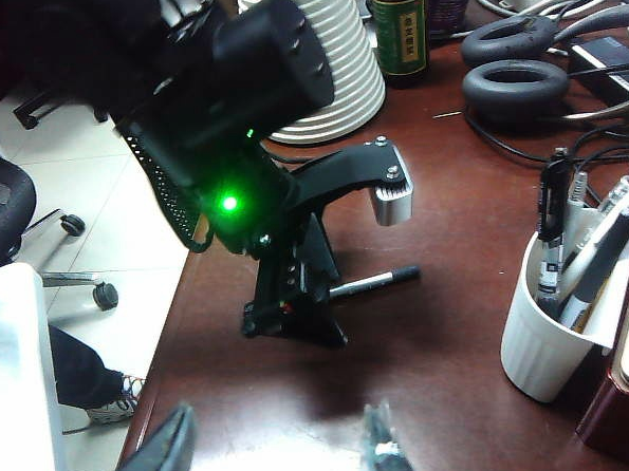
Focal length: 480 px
sensor-to-pen holder distance = 9.9 inches
the spot at pixel x=3, y=244 distance to camera = 44.5 inches
range to the spot at pixel x=424, y=74 = 22.9 inches
